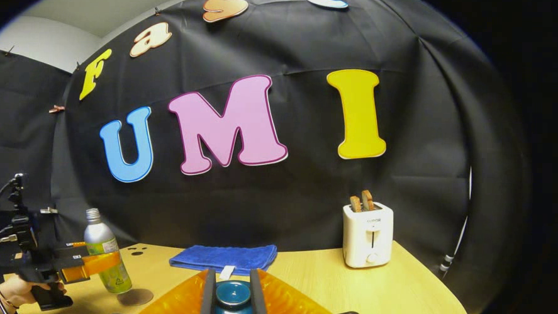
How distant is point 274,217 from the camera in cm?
66.3

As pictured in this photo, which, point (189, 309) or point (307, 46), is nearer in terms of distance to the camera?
point (189, 309)

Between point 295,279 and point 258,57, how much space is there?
81.0 centimetres

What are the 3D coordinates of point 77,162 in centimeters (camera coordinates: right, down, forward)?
(-115.8, -2.4, 74.4)

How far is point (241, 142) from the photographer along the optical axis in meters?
0.66

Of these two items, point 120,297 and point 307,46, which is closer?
point 120,297

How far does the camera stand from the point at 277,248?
673 mm

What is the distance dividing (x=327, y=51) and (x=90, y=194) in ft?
4.49

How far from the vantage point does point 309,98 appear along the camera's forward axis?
0.61m

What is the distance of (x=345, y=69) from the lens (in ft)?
1.91

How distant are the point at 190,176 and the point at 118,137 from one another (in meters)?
0.46

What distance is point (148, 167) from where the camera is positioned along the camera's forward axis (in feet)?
2.30

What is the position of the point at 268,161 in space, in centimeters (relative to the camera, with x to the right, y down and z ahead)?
(-3.2, 1.6, 64.9)

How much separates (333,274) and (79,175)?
53.82 inches

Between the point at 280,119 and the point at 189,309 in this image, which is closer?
the point at 189,309

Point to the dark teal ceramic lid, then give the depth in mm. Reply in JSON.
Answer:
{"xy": [232, 301], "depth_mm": 84}

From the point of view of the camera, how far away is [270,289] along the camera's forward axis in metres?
0.10

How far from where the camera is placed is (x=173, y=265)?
1.790ft

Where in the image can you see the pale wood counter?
(381,304)
